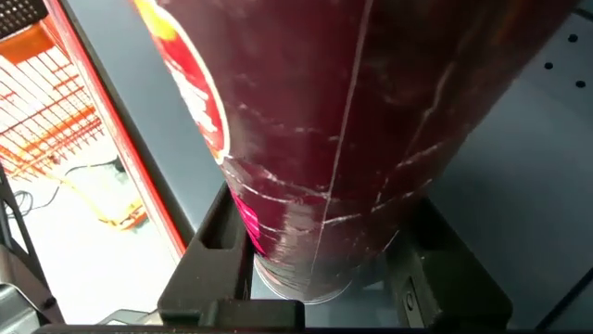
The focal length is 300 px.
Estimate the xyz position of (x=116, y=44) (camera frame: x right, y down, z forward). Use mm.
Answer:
(-185, -127, 311)

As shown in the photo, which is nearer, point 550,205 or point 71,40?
point 550,205

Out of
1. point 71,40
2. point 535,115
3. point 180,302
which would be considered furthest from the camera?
point 71,40

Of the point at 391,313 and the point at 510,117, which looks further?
the point at 510,117

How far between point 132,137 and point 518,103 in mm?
311

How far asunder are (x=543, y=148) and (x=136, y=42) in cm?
37.6

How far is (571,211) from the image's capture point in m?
0.201

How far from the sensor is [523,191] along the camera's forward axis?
210 mm

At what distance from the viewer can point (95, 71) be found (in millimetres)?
284

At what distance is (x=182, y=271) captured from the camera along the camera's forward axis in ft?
0.259

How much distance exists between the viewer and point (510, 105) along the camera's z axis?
0.241m

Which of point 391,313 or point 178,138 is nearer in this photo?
point 391,313

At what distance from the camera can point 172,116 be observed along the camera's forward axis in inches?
10.03

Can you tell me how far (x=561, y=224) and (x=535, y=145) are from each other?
0.060m

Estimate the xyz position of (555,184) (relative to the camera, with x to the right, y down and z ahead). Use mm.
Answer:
(181, 12, 210)

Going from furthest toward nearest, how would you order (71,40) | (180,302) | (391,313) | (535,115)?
(71,40)
(535,115)
(391,313)
(180,302)

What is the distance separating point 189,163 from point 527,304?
0.242m

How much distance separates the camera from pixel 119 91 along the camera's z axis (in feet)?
0.895

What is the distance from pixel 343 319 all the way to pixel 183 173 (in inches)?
5.85

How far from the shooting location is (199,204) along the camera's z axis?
0.213 metres

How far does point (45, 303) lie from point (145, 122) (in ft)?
0.742

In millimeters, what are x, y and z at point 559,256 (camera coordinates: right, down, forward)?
(167, 57, 190)

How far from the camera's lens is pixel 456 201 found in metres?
0.212
